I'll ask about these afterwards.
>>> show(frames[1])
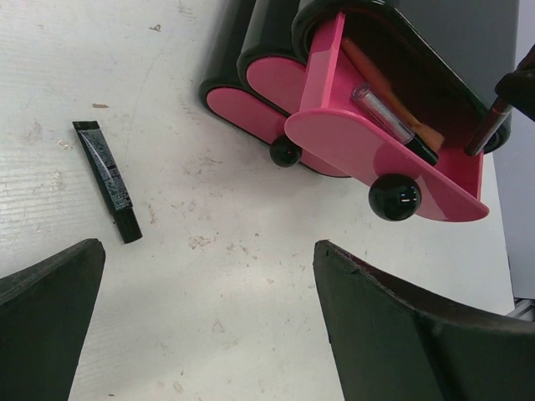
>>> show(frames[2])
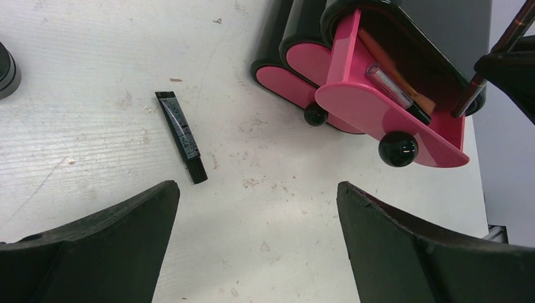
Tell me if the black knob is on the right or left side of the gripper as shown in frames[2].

right

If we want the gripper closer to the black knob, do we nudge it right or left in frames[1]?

right

